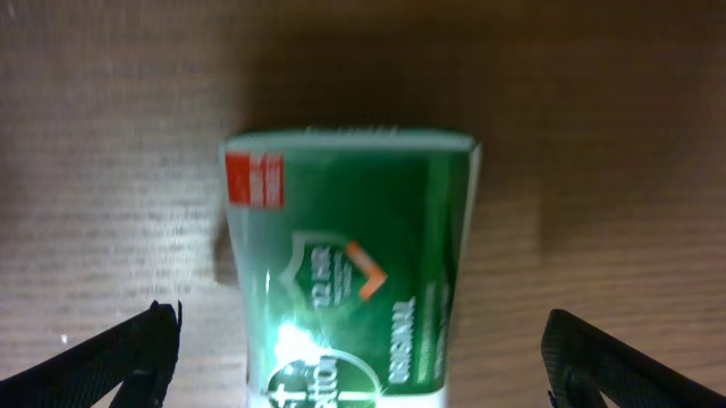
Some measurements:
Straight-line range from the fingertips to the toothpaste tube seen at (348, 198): 4.1 centimeters.
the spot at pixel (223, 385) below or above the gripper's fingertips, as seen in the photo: Below.
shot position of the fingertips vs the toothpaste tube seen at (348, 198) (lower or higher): Lower.
